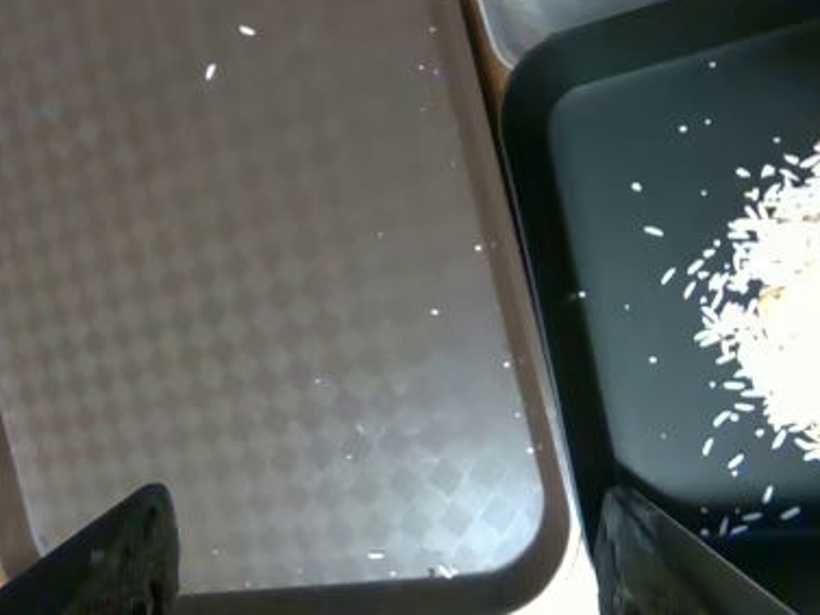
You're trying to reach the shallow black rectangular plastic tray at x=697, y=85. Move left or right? Right
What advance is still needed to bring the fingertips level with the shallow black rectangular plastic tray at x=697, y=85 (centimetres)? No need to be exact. 17cm
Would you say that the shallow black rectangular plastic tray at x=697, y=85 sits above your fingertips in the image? Yes
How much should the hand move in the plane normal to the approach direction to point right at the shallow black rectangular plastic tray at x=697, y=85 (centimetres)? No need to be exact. Right by 11cm, then up by 4cm
